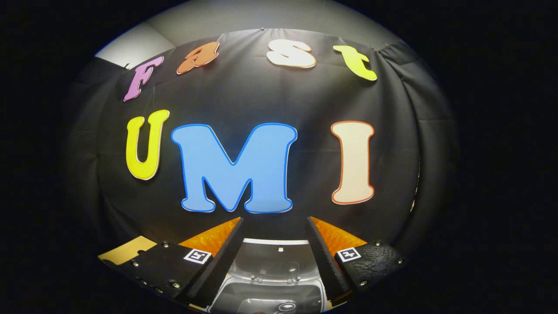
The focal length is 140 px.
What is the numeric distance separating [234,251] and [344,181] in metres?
0.37

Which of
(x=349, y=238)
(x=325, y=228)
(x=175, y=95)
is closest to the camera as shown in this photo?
(x=349, y=238)

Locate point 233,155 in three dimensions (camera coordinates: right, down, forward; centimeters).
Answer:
(-11.6, -1.5, 35.8)

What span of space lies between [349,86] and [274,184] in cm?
45.8

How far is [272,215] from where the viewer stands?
0.37 meters

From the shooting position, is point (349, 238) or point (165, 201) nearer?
point (349, 238)

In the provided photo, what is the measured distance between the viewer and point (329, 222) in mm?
380

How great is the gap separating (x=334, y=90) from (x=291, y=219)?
1.571 ft

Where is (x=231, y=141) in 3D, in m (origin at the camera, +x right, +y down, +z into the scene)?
(-0.121, -0.058, 0.359)

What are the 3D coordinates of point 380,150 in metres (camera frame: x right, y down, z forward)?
(0.357, -0.040, 0.378)

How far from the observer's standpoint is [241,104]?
0.36 metres

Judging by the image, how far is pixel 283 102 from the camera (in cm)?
36.8

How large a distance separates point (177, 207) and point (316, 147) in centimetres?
49.5

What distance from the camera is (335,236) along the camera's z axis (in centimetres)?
9.7

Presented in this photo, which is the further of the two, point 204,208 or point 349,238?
point 204,208

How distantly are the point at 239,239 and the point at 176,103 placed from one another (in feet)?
1.63

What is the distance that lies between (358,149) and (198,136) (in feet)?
1.58

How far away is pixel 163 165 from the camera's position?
0.34 meters

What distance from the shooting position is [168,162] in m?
0.34

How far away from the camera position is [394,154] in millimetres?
375

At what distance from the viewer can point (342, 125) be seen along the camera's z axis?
37.4cm

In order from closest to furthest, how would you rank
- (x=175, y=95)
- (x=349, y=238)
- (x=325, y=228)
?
(x=349, y=238) < (x=325, y=228) < (x=175, y=95)
